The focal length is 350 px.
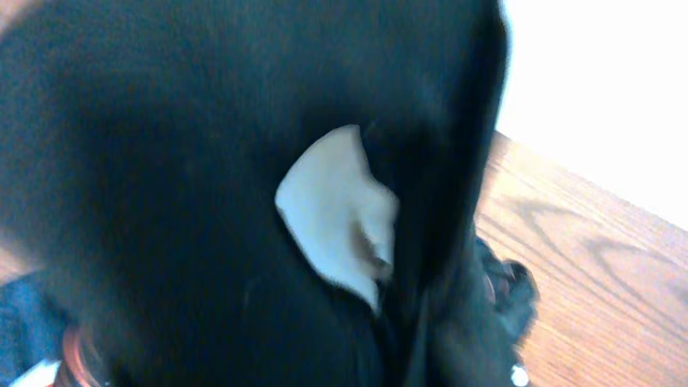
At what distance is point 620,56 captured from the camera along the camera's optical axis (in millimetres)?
319

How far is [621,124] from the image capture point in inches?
14.14

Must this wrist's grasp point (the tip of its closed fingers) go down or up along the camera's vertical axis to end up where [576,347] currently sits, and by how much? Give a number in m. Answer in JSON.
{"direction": "down", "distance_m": 0.108}

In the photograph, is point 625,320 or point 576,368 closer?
point 576,368

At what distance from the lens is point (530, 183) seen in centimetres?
40.7

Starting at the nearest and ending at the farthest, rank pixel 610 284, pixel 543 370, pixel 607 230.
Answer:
pixel 543 370, pixel 610 284, pixel 607 230

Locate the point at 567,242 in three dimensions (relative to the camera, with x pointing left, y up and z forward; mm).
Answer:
(-240, -52, 377)

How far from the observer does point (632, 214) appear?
1.377ft

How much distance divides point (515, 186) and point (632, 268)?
0.495ft

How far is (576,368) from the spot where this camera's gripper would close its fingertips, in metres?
0.321

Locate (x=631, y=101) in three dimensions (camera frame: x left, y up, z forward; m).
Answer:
(-0.281, 0.091, 0.340)

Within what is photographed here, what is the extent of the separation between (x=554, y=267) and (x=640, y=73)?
200 millimetres

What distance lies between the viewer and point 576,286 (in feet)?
1.152

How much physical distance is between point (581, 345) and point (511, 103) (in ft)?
0.846

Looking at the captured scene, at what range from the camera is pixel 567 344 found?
0.318 meters

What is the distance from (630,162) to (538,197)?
0.103 m

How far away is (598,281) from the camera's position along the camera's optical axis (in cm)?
36.0

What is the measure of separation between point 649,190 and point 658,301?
12.3 cm

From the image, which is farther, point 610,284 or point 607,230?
point 607,230

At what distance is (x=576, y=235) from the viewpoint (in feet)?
1.259

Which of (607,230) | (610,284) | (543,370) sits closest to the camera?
(543,370)

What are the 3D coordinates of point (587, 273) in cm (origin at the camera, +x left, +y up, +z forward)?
(-25.2, -8.3, 36.2)

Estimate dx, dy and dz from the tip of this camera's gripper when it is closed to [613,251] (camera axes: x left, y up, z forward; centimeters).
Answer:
(-29.8, -2.9, 28.9)

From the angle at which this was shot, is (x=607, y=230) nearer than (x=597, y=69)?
No

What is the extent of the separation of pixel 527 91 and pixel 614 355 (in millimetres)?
274

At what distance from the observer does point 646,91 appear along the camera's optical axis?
32.9cm
